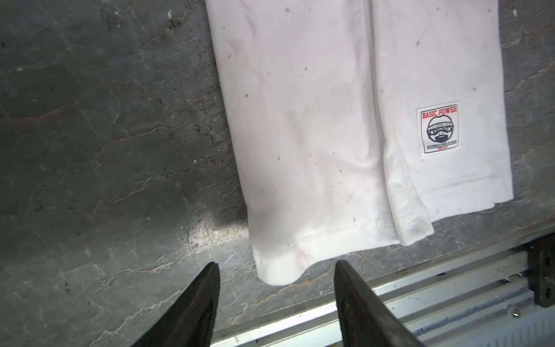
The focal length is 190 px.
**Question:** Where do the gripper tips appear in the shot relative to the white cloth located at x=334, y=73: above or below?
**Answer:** Below

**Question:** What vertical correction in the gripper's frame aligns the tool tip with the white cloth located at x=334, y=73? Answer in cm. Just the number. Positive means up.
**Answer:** 8.1

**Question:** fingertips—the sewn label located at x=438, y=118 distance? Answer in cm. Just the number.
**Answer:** 18.0

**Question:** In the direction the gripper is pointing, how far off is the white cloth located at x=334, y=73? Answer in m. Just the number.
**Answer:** 0.100

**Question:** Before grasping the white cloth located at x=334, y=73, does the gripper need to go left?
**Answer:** No

